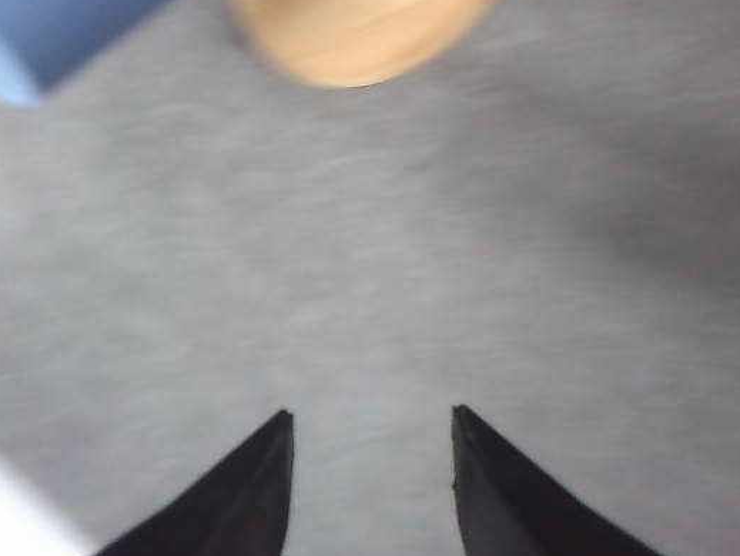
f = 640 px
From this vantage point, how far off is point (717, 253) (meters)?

0.246

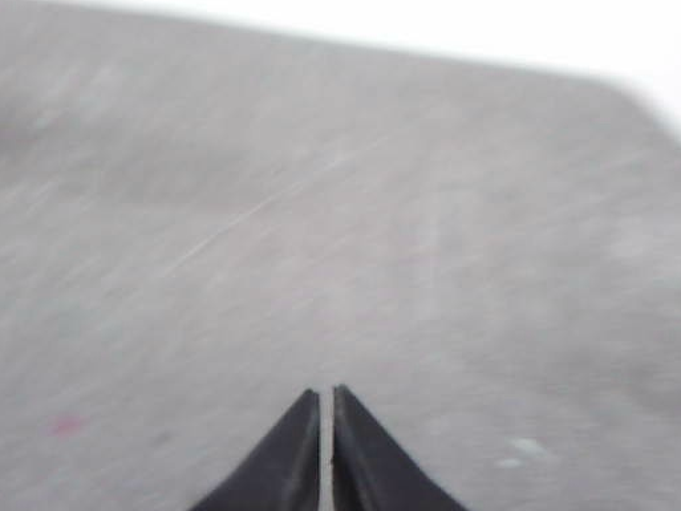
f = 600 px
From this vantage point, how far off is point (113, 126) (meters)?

0.440

